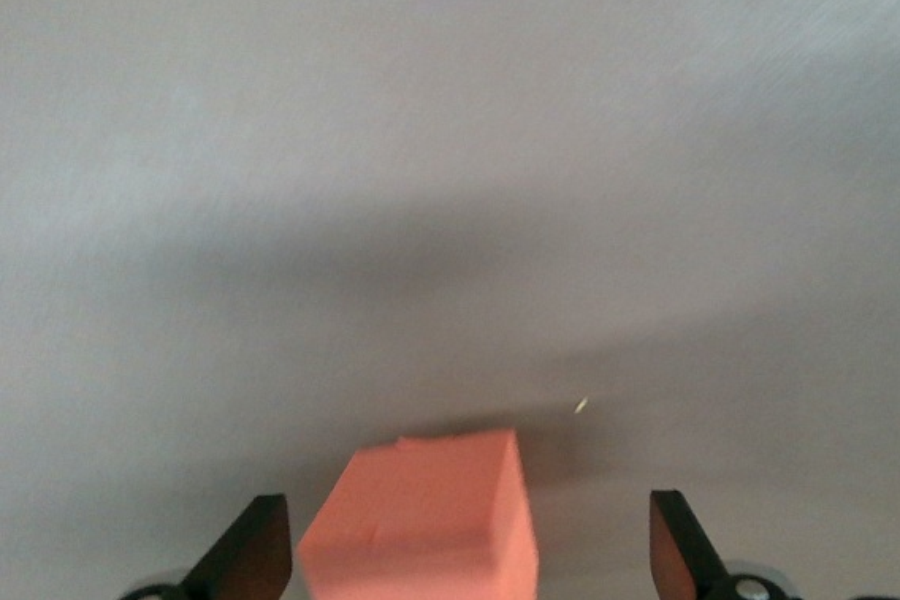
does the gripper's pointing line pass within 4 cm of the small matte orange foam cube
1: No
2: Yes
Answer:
2
